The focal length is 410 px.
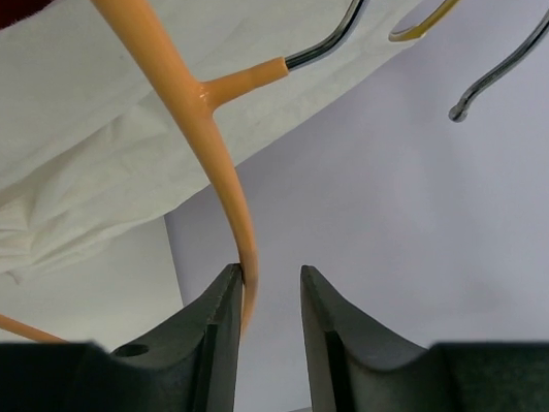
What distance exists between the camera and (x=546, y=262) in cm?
45.8

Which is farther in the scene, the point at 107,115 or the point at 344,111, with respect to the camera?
the point at 344,111

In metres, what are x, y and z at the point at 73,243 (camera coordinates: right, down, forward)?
(-0.206, 0.038, 0.412)

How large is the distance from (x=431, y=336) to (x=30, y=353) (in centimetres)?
53.1

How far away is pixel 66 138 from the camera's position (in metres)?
0.231

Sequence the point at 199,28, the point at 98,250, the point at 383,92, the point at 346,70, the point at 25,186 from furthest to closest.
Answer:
the point at 383,92 → the point at 98,250 → the point at 346,70 → the point at 25,186 → the point at 199,28

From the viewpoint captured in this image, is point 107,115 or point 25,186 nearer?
point 107,115

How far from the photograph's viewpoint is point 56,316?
41.9 centimetres

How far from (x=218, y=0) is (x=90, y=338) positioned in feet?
1.355

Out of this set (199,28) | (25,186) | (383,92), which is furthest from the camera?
(383,92)

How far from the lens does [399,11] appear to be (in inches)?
11.86

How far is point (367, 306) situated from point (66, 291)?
1.199ft

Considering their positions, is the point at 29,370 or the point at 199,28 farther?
the point at 199,28

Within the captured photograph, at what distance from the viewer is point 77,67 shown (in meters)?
0.168

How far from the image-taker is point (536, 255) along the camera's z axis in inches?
18.21

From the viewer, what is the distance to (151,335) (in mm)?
83

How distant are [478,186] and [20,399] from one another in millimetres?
537

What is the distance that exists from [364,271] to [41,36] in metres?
0.459

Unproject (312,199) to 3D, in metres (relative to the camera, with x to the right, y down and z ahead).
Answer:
(0.053, -0.008, 0.572)

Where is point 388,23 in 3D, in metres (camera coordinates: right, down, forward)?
(0.090, -0.144, 0.321)

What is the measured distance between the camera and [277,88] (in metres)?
0.361

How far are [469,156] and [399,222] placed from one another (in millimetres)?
117

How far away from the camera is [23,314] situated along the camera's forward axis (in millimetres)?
388
